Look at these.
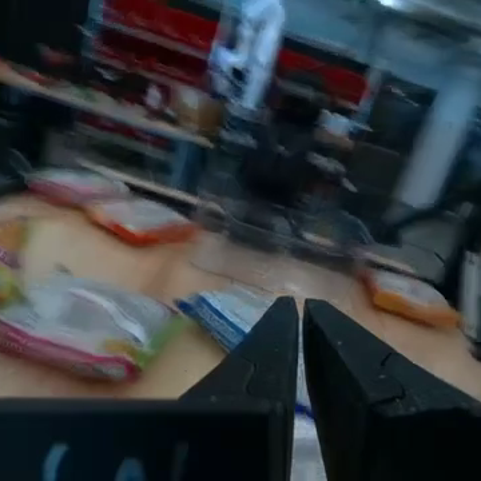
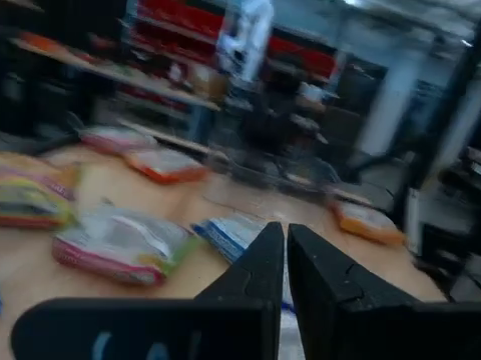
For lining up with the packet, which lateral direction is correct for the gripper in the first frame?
left
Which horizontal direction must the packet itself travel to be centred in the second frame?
right
